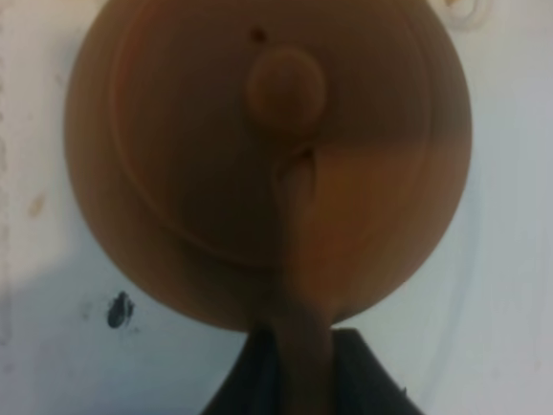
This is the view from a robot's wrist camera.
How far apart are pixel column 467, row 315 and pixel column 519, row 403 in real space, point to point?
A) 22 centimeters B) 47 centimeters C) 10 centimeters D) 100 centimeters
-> C)
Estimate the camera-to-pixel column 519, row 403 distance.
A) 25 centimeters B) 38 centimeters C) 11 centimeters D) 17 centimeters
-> B)
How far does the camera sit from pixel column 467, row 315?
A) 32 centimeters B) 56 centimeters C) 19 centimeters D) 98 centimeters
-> A)
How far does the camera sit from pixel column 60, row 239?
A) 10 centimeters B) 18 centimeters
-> B)
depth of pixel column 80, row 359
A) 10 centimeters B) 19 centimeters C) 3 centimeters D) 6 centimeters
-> B)
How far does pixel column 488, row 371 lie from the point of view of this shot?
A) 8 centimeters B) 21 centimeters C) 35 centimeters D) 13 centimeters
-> C)
